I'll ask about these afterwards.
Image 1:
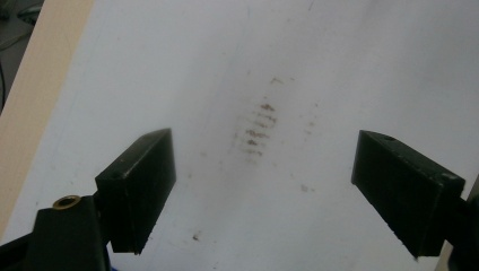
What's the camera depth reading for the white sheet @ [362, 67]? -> ~0.277 m
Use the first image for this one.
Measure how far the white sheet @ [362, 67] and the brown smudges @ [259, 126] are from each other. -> ~0.135 m
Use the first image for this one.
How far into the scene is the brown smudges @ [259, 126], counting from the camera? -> ~0.291 m
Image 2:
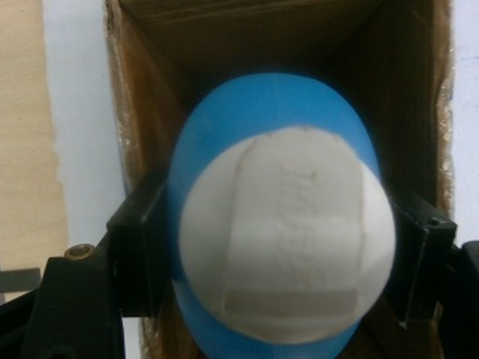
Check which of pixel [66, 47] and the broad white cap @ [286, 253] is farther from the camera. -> pixel [66, 47]
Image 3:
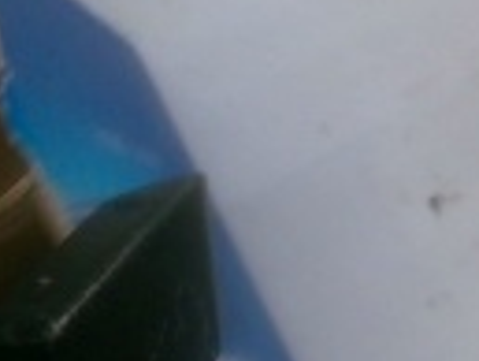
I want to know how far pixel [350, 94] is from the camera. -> ~0.350 m
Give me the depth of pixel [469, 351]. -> ~0.324 m
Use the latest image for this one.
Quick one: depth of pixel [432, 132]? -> ~0.339 m
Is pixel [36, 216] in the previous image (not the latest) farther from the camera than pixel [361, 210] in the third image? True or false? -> false
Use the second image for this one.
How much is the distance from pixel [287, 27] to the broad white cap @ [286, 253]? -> ~0.105 m
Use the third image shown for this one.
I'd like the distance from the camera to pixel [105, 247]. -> ~0.088 m
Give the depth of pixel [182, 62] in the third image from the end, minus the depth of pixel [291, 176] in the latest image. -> -0.048 m
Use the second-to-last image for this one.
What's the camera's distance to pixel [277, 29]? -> ~0.134 m
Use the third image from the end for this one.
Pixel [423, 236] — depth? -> ~0.069 m
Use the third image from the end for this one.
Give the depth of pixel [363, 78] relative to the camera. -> ~0.277 m
